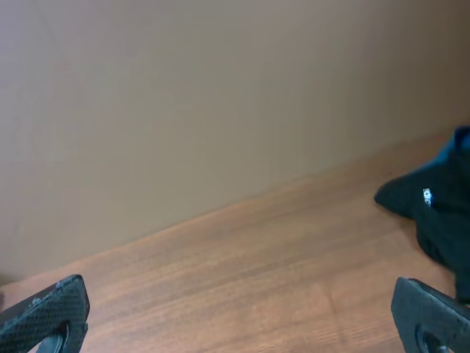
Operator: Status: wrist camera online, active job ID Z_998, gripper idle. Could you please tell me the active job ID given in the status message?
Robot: Z_998
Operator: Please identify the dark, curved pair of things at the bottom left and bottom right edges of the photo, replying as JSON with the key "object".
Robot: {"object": "gripper fingers"}
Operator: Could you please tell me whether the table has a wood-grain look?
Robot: Yes, it does.
Operator: Going 60 cm along the direction the fingers point: short of the small white tag @ [427, 197] still? Return a boolean.
Robot: false
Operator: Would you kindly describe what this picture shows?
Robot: A mostly empty wooden surface in front of a plain pale wall, with dark fabric-like material at the right edge and two dark gripper fingers in the lower corners.
